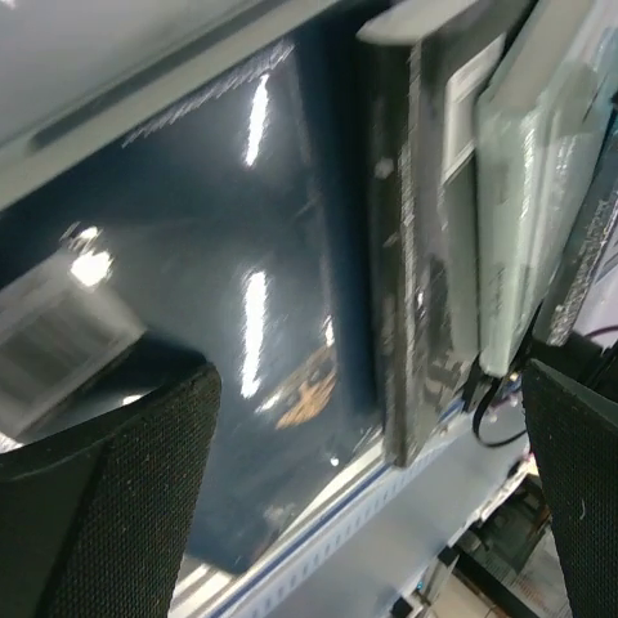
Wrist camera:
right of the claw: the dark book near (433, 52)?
yes
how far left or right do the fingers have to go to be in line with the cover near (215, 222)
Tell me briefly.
Maybe 3.7 cm left.
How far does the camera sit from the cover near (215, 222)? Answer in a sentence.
It's about 12.5 cm away.
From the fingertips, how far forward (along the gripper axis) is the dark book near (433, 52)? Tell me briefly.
Around 4.1 cm to go.
